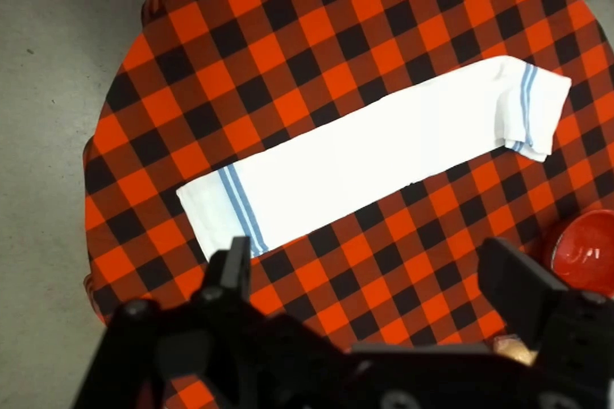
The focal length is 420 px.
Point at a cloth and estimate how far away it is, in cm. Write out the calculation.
Position in the image: (364, 153)
Opposite edges: (188, 218), (568, 92)
Apparent size = √((568 - 188)² + (218 - 92)²) = 400 px
Physical size ≈ 62.3 cm
Distance = focal length · physical size / apparent size = 420 · 62.3 / 400 = 65.4 cm
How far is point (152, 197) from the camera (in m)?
0.58
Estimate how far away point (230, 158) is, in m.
0.59
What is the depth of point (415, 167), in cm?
63.9
